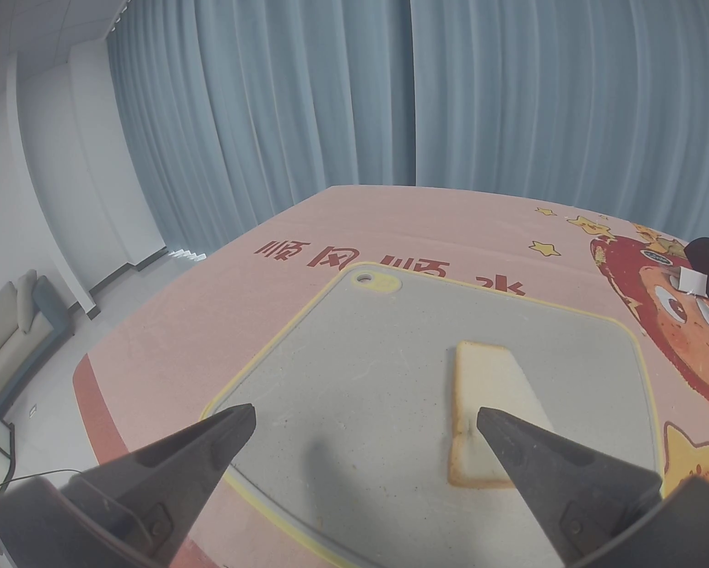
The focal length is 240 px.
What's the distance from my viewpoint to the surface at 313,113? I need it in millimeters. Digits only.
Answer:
951
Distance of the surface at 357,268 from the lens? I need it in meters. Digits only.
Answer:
0.228
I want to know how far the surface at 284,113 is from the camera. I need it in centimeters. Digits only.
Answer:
101.8
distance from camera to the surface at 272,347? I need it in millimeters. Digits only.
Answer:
161
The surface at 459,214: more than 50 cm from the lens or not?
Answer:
no
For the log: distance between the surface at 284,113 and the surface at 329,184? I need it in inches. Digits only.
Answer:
17.2
